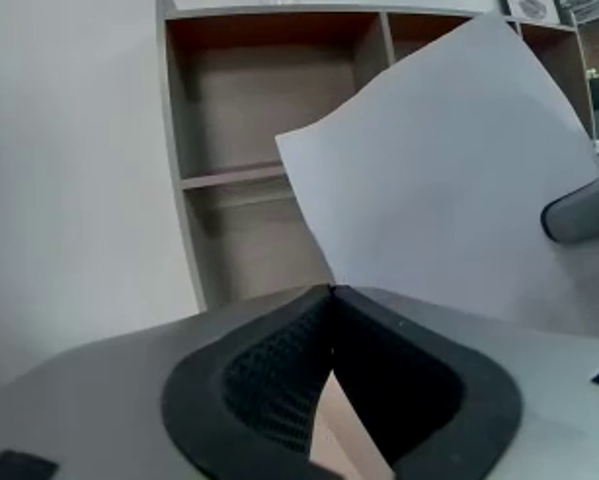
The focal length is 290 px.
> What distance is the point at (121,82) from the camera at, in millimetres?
396 mm.
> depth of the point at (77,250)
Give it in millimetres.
464 mm.
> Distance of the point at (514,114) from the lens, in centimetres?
14.4 cm.
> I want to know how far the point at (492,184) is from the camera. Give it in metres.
0.156 m.
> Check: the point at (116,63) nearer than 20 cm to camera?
No.
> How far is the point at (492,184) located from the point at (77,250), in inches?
23.1 in.
